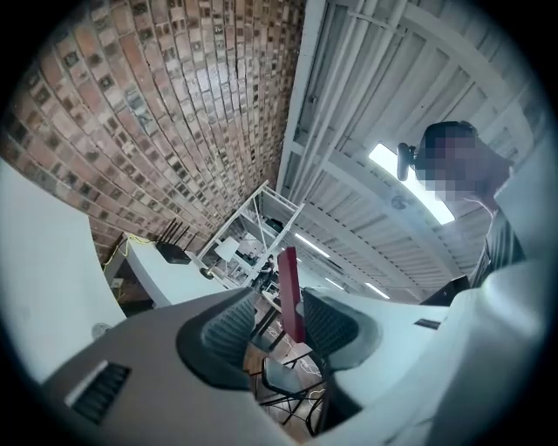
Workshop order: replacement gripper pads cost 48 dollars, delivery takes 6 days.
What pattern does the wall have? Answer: The wall has rows of bricks in mixed reddish, brown and pale shades.
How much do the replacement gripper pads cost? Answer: 48 dollars
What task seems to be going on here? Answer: The gripper seems to be being used to pick up or move a flat red object.
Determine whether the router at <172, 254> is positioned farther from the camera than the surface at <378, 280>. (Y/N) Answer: N
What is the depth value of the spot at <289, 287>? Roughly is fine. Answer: 257 millimeters
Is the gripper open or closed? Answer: The gripper is at least partly open, with a gap between its two fingers.
